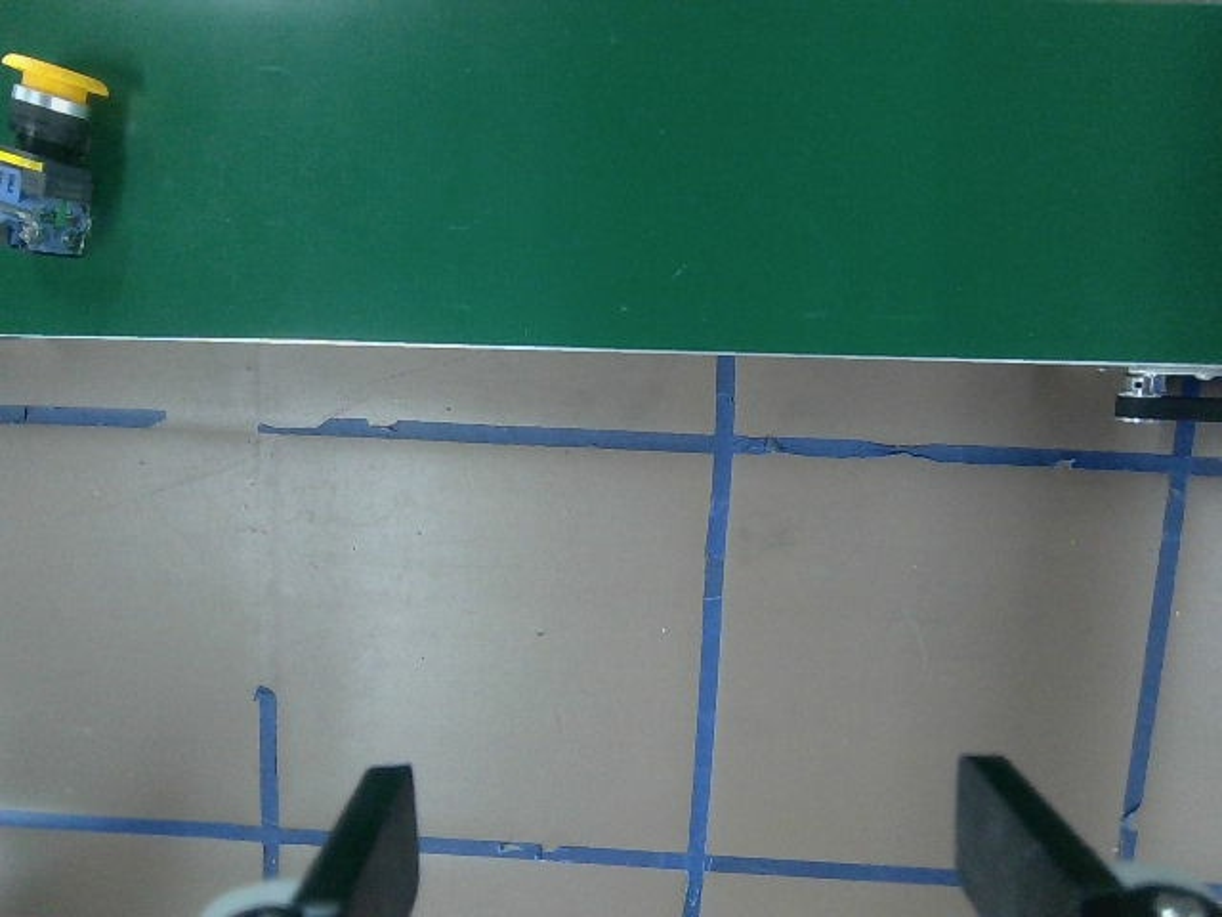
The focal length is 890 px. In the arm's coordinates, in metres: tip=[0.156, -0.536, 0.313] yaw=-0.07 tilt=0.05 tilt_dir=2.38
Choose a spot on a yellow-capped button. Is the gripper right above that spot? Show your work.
Yellow-capped button: at (44, 77)
Where the gripper would land: (664, 526)
Offset right in the image ≈ -0.252 m
Offset up in the image ≈ 0.206 m
Image right, in the arm's axes = (cos(yaw), sin(yaw)) = (cos(-0.07), sin(-0.07)) = (0.998, -0.070)
Image up, in the arm's axes = (-sin(yaw), cos(yaw)) = (0.070, 0.998)
Move = offset right · image right + offset up · image up = -0.252 · (0.998, -0.070) + 0.206 · (0.070, 0.998) = (-0.237, 0.223) m
Target = tip + move = (0.156, -0.536) + (-0.237, 0.223) = (-0.081, -0.313) m
Length of the move = √((-0.237)² + 0.223²) = 0.325 m
Lined up (within 0.02 m)? 0.325 ≥ 0.02, so no
